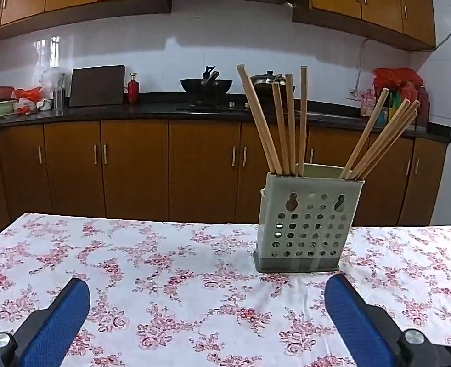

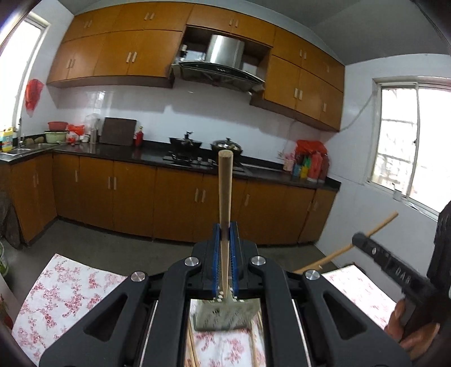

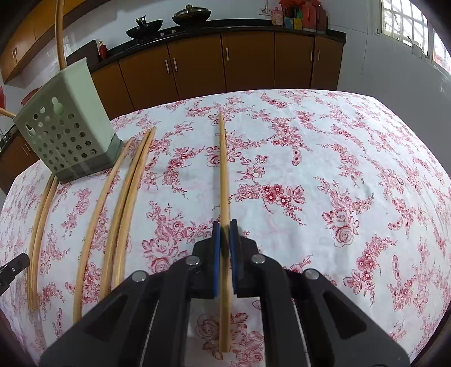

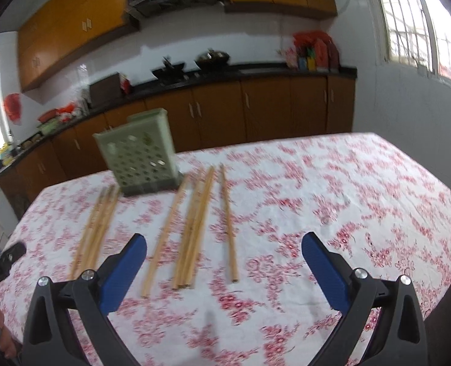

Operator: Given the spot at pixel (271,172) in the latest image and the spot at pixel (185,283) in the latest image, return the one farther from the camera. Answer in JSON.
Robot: {"result": "spot at pixel (271,172) in the latest image"}
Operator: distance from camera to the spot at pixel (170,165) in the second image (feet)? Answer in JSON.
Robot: {"result_ft": 4.2}
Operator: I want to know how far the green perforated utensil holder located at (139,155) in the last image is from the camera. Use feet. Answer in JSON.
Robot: {"result_ft": 1.0}
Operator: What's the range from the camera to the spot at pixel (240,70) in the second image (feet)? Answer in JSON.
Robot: {"result_ft": 4.2}
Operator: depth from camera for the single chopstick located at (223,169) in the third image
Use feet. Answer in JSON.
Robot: {"result_ft": 0.5}
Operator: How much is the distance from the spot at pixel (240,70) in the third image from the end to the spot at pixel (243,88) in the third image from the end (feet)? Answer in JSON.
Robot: {"result_ft": 1.2}
